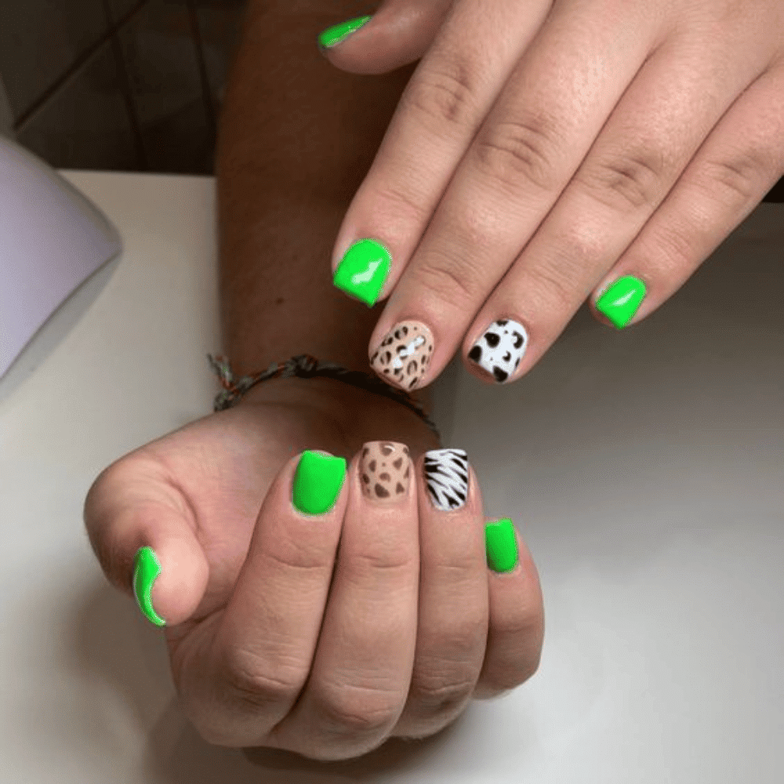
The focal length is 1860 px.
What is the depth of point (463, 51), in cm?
45.1
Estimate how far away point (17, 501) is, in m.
0.52
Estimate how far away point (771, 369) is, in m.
0.54
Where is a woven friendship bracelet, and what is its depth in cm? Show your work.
Location: (306, 372)
Endpoints: (215, 372), (420, 404)
Size in the image = √((420 - 215)² + (404 - 372)²) = 207 px
Actual size ≈ 6.0 cm
Distance from the camera = focal length × actual size / size in the image = 1860 × 6.0 / 207 = 53.9 cm
